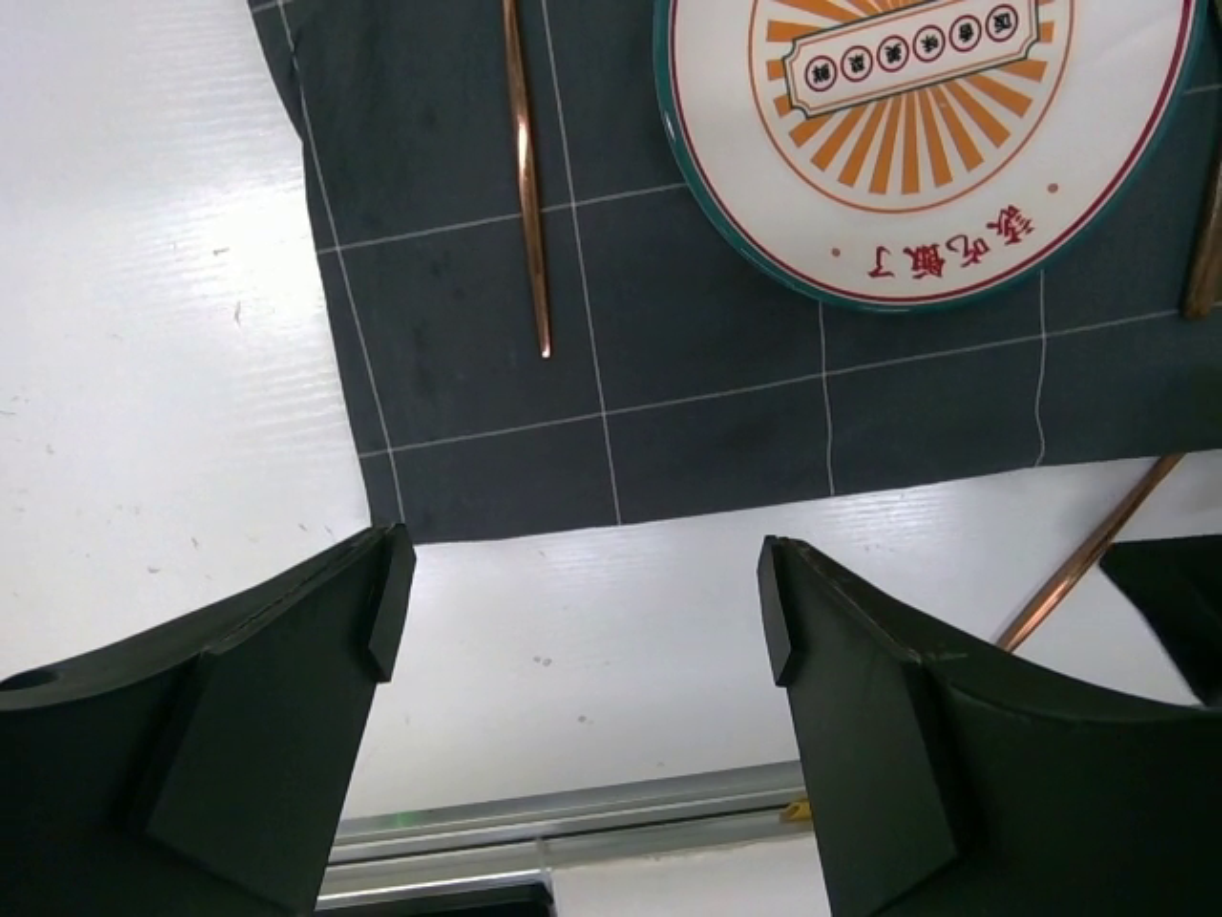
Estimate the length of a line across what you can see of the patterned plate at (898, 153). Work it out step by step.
Real size ~ 17.9 cm
Edges: (676, 155), (1142, 155)
Size in pixels = 1142 - 676 = 466 px
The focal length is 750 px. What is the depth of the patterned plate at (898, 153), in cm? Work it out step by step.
Distance from the camera = focal length * real size / size in pixels = 750 * 17.9 / 466 = 28.8 cm
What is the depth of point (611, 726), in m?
0.390
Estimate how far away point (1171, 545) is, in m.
0.283
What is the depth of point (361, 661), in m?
0.131
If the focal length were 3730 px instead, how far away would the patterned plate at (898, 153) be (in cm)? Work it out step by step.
Distance from the camera = focal length * real size / size in pixels = 3730 * 17.9 / 466 = 143.3 cm
